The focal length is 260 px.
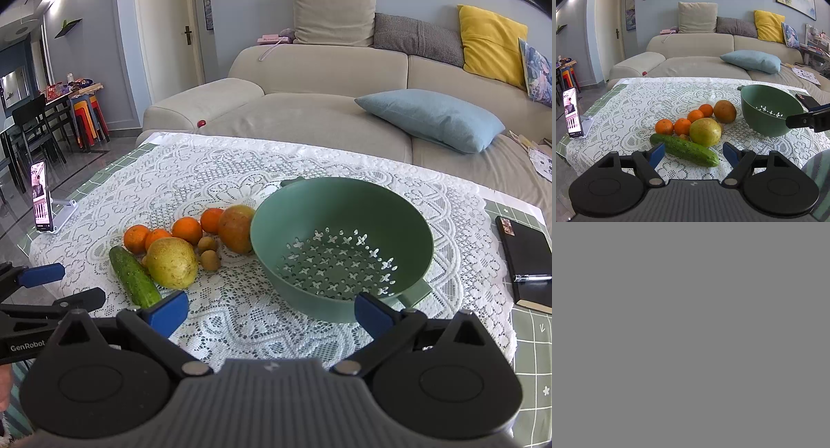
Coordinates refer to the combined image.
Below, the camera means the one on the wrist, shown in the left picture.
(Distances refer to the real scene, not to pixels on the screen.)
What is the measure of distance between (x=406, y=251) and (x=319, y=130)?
1.736 feet

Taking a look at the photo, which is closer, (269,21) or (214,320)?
(214,320)

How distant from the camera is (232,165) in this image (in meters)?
0.569

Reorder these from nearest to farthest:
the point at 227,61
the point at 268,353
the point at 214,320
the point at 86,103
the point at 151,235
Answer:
the point at 268,353, the point at 214,320, the point at 151,235, the point at 227,61, the point at 86,103

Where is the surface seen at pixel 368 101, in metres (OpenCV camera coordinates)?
(0.315, -0.430, 0.726)

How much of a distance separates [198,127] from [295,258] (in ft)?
2.564

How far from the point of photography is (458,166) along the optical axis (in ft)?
1.751

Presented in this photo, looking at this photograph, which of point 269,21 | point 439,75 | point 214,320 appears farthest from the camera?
point 269,21

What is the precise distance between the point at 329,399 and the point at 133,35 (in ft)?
9.009

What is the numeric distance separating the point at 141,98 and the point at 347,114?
2.153 m

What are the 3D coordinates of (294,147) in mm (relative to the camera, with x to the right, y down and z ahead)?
(54, -209, 615)

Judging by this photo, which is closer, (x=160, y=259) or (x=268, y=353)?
(x=268, y=353)

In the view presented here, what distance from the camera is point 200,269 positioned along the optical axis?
1.113 ft

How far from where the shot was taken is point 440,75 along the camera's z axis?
0.864 m

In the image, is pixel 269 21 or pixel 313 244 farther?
pixel 269 21

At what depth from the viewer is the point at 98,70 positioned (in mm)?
1826

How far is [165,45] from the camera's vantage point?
81.34 inches

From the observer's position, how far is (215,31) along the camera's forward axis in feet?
4.402

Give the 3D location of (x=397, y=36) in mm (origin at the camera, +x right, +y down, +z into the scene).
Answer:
(620, -964, 884)

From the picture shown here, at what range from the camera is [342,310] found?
0.687 ft

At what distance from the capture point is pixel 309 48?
1.092 meters

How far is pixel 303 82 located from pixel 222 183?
38.25 inches

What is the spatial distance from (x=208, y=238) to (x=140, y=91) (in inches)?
95.15
